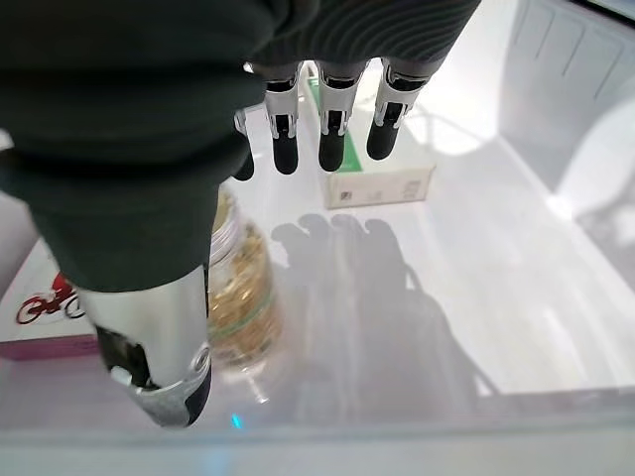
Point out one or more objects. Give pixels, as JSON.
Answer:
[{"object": "bottle", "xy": [238, 287]}]

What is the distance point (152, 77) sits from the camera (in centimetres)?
4.4

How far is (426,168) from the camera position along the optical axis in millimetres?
224
